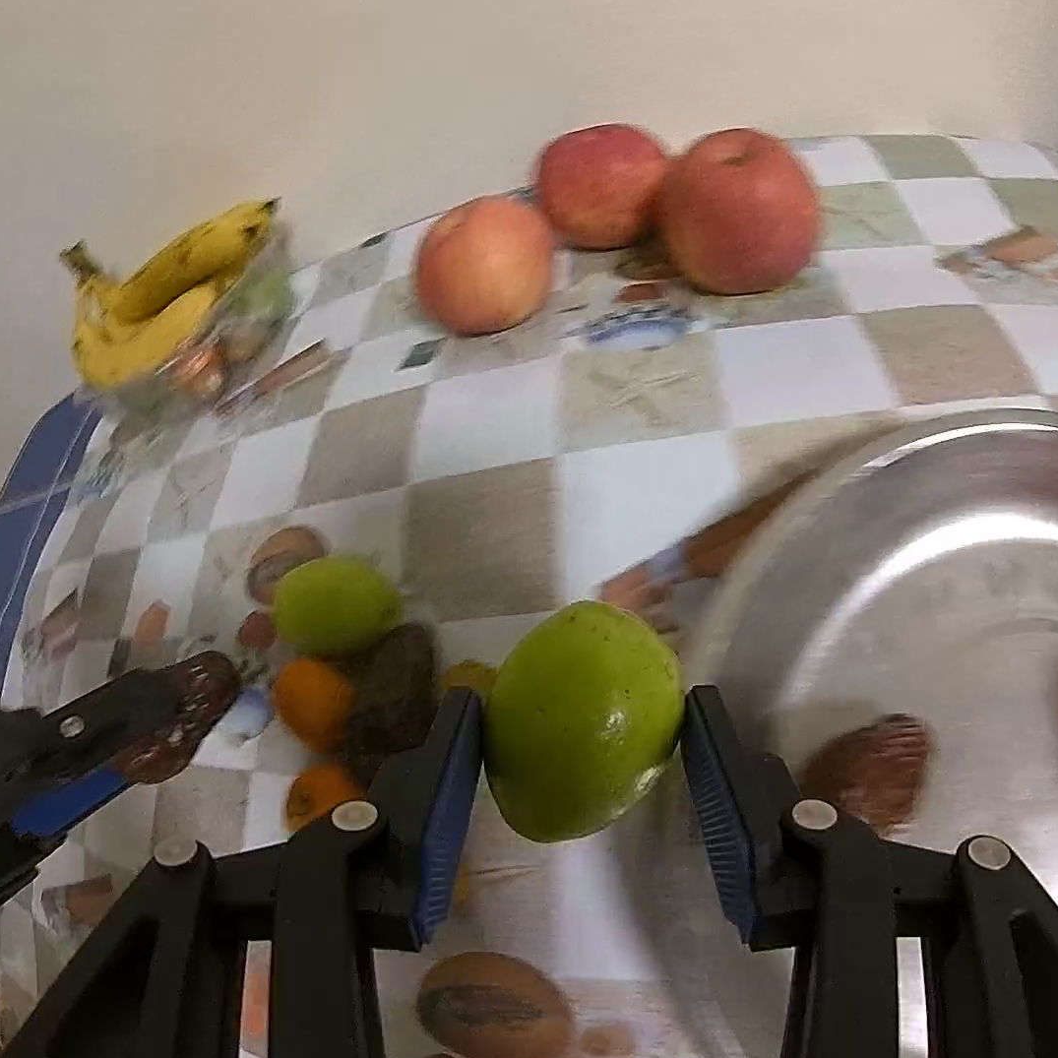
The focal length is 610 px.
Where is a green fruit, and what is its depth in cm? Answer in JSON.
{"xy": [587, 699], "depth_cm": 10.4}
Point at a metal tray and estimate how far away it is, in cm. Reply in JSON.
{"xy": [974, 570], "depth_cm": 16.3}
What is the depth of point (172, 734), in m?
0.13
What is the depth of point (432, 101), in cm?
30.0
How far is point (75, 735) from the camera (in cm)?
9.7
